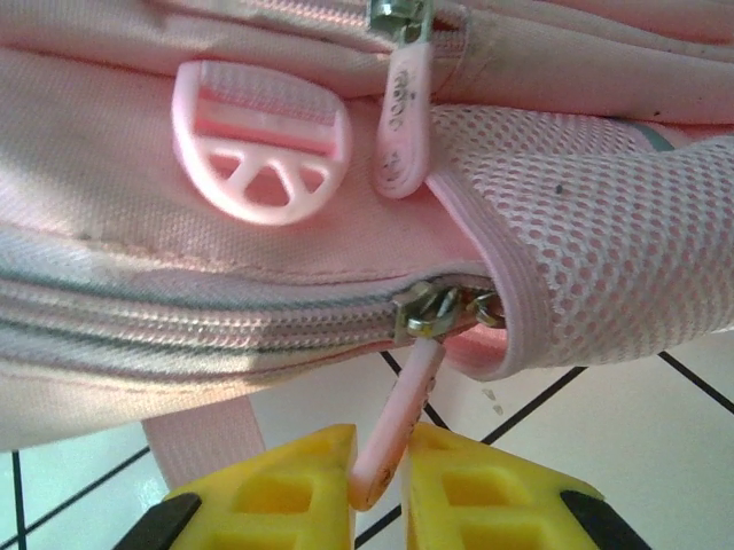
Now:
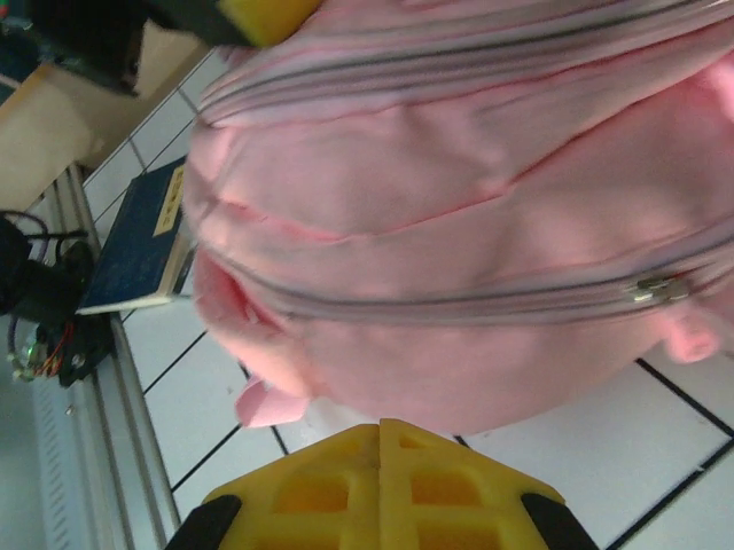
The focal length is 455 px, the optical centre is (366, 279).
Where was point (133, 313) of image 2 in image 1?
out of view
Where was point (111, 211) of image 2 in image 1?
out of view
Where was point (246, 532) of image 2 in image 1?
on the gripper
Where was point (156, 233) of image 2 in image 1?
out of view
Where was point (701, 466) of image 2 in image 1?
hidden
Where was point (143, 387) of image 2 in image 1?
out of view
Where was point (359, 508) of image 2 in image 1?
on the gripper
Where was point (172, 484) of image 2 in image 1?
out of view
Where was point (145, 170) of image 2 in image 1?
out of view
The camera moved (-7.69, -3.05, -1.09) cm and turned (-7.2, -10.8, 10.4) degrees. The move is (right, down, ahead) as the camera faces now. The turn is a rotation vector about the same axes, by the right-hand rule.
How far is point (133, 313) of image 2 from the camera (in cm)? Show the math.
Match in image 1: out of view, so can't triangulate
Estimated depth ~ 46.5 cm
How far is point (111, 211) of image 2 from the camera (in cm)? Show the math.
Match in image 1: out of view, so can't triangulate
Estimated depth ~ 58.0 cm
